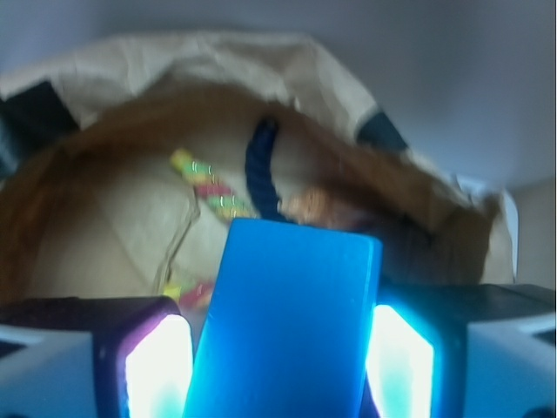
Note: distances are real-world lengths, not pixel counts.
The direct distance between pixel (x=354, y=207) and pixel (x=210, y=232) works out to 91 millimeters.
The direct distance between pixel (x=125, y=188) and pixel (x=244, y=187) works out to 75 millimeters.
The direct distance between pixel (x=238, y=176) and pixel (x=173, y=165) works out to 41 millimeters.
As far as I can tell, pixel (x=244, y=187) is 183 millimeters from the camera.
Pixel (x=238, y=176) appears at a camera distance of 184 millimeters.
The depth at pixel (x=87, y=290) is 167 millimeters.
The camera is separated from pixel (x=354, y=207) by 178 millimeters.
The range from the camera to pixel (x=173, y=165) is 182 millimeters.
